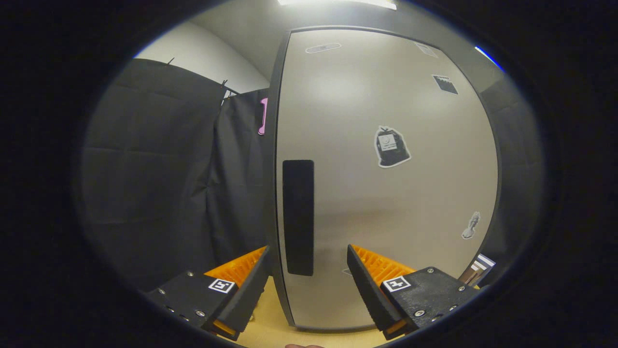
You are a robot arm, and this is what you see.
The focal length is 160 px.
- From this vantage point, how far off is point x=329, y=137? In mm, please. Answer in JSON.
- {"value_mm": 161}
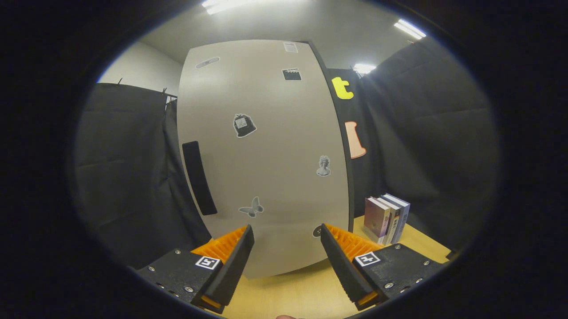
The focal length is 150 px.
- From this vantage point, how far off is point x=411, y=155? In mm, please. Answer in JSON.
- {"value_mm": 727}
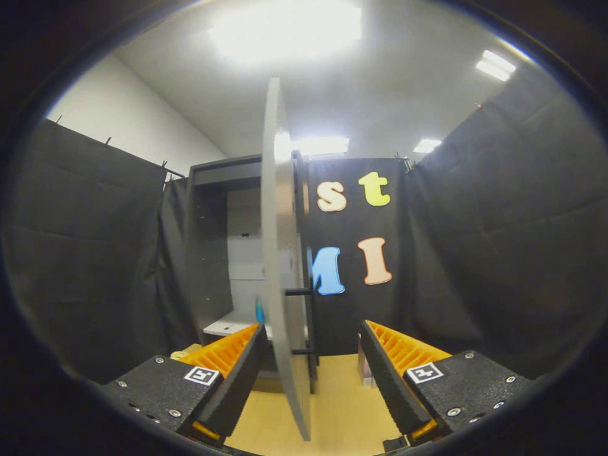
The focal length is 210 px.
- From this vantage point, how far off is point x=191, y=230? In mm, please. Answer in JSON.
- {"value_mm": 625}
